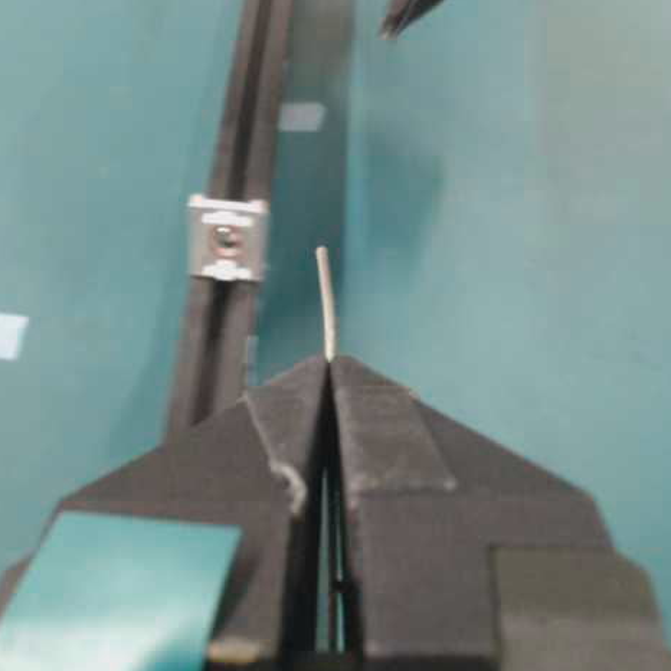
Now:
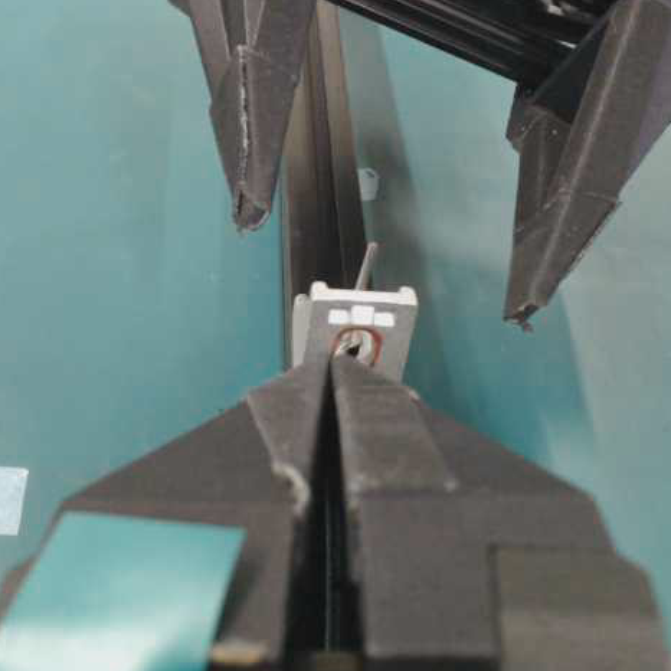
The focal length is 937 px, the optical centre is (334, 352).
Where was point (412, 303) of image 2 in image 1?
[262, 211]
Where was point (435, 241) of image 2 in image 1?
[357, 177]
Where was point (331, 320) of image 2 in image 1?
[204, 220]
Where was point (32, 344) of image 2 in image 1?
[39, 236]
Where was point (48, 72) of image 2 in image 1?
[78, 33]
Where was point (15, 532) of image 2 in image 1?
[12, 357]
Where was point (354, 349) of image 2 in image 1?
[226, 241]
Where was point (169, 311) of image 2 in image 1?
[141, 219]
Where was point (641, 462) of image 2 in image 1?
[472, 347]
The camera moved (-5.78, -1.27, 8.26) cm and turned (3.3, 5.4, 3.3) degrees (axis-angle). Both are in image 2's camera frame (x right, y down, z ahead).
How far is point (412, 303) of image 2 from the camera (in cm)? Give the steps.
In image 1: (262, 211)
Lens distortion: small
With the camera's turn undone = (262, 211) rotated by (-3.3, -5.4, -3.3) degrees = (167, 271)
Parallax in x = 167 − 412 = -245 px
Pixels from centre = 167 − 334 = -167 px
Depth = (focal length × move right − pixels from centre × move ahead) ÷ parallax = (937 × (-5.78) − (-167) × 8.26) ÷ (-245) = (-5415.86 − (-1379.42)) ÷ (-245) = -4036.44 ÷ (-245) = 16.5 cm
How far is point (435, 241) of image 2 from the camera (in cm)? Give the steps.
In image 1: (357, 177)
Lens distortion: small
With the camera's turn undone = (357, 177) rotated by (-3.3, -5.4, -3.3) degrees = (260, 233)
Parallax in x = 260 − 435 = -175 px
Pixels from centre = 260 − 334 = -74 px
Depth = (focal length × move right − pixels from centre × move ahead) ÷ parallax = (937 × (-5.78) − (-74) × 8.26) ÷ (-175) = (-5415.86 − (-611.24)) ÷ (-175) = -4804.62 ÷ (-175) = 27.5 cm
